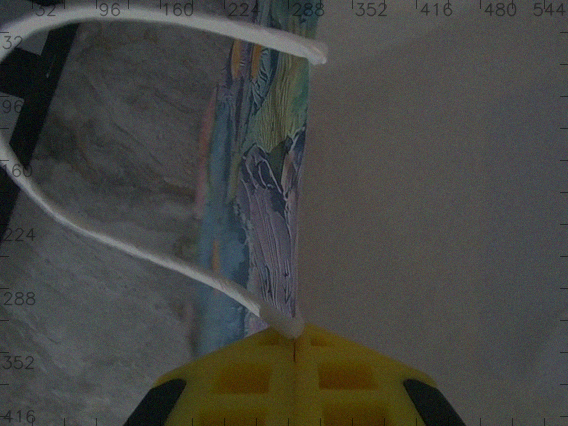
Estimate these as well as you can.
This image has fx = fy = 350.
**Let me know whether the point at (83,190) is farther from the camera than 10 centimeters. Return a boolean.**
true

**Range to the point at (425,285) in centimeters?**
roughly 39.8 centimeters

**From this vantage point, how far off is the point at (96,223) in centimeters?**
roughly 32.3 centimeters

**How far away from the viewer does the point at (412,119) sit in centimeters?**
roughly 40.9 centimeters

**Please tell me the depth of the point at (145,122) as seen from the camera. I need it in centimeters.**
roughly 34.0 centimeters

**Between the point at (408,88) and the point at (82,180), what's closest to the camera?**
the point at (82,180)

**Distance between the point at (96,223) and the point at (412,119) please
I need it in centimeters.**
roughly 35.8 centimeters

